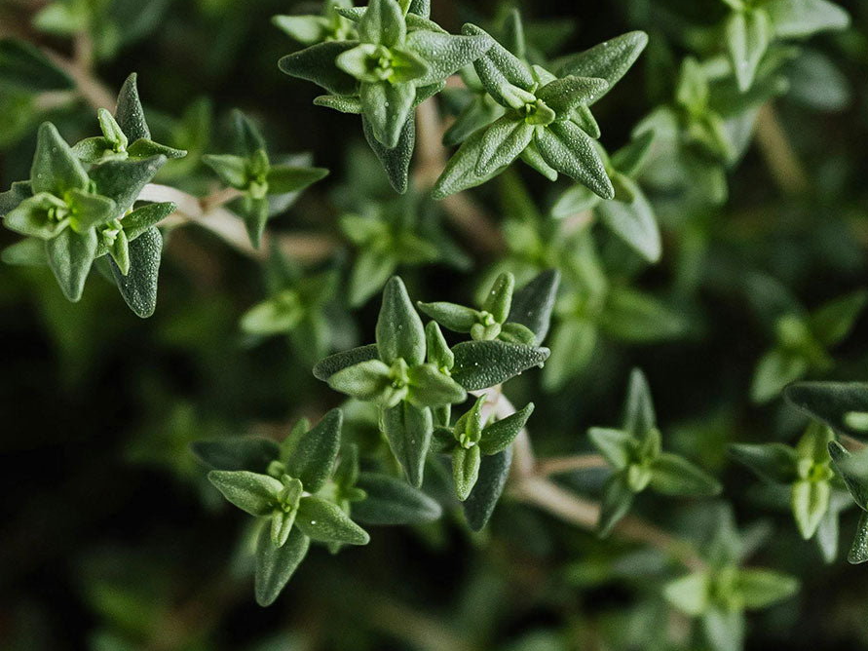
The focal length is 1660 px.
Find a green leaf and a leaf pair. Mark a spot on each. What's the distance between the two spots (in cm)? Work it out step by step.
Green leaf: pixel (834, 400), depth ~ 9.8 cm
Leaf pair: pixel (291, 504), depth ~ 9.8 cm
Difference in the image plane ~ 3.3 cm
Depth difference = 9.8 - 9.8 = 0.0 cm
Total distance = sqrt(difference in the image plane**2 + depth difference**2) = sqrt(3.3**2 + 0.0**2) = 3.3 cm
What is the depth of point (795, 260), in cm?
13.2
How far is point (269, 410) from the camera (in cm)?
14.4
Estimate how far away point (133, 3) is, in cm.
13.0
